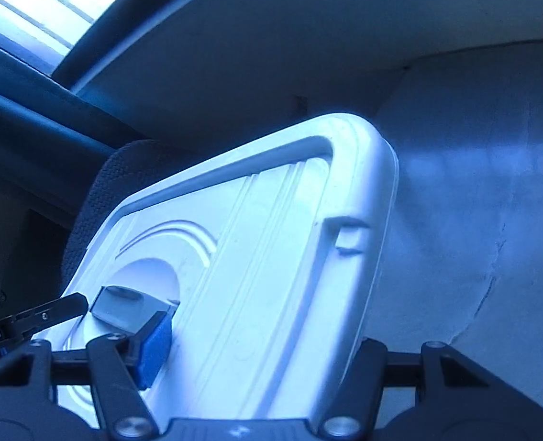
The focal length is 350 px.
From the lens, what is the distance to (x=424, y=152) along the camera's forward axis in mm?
424

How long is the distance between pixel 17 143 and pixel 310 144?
2.756 ft

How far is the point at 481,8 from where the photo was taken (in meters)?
0.362

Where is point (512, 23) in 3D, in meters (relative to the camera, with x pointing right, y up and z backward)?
(0.342, 0.274, -0.356)

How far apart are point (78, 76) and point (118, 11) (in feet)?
0.788

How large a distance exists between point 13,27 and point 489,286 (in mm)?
1157

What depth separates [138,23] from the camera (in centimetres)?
63.0

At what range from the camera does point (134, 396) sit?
0.062m

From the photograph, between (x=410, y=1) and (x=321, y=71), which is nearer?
(x=410, y=1)

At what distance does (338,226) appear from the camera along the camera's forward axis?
0.104 metres

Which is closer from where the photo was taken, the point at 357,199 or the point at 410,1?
the point at 357,199

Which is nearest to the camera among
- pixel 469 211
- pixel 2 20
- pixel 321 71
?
pixel 469 211

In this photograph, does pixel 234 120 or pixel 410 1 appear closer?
pixel 410 1

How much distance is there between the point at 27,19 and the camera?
0.691m

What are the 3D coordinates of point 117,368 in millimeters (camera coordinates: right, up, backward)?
(-36, -35, -75)

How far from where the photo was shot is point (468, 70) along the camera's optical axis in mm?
424

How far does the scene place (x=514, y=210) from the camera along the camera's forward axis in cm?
32.1

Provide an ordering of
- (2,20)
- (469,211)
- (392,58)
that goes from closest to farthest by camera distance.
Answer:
(469,211) < (392,58) < (2,20)

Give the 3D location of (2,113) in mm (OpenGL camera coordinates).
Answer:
(-571, 241, -585)

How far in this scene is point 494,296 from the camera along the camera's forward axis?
300 mm

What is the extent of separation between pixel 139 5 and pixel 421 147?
23.89 inches

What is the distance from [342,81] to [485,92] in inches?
10.20

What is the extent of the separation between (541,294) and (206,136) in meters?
0.749
